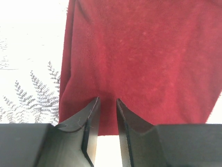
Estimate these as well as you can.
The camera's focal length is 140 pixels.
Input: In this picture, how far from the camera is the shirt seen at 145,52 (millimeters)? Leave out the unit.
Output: 150
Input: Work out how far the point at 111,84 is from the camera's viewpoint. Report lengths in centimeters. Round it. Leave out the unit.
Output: 15
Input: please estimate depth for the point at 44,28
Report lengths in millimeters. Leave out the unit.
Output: 121
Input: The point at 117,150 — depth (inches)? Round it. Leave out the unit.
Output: 8
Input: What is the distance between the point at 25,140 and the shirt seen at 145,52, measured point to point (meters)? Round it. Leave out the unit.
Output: 0.14
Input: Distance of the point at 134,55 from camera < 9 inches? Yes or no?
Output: Yes.
